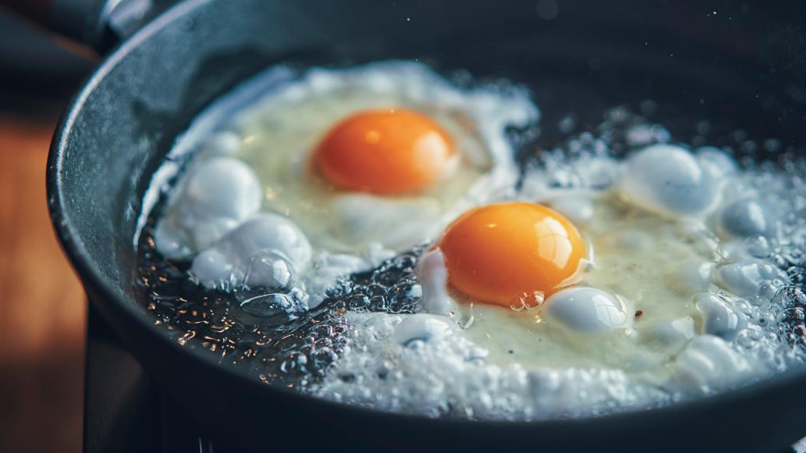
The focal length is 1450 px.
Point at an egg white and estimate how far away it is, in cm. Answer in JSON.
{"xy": [318, 208], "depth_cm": 40.4}
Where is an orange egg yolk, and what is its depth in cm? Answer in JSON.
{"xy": [511, 251], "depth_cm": 36.7}
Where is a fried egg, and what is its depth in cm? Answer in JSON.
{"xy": [597, 291], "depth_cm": 35.9}
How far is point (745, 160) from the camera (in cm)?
41.0
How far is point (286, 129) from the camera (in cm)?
43.2
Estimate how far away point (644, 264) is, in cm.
37.5
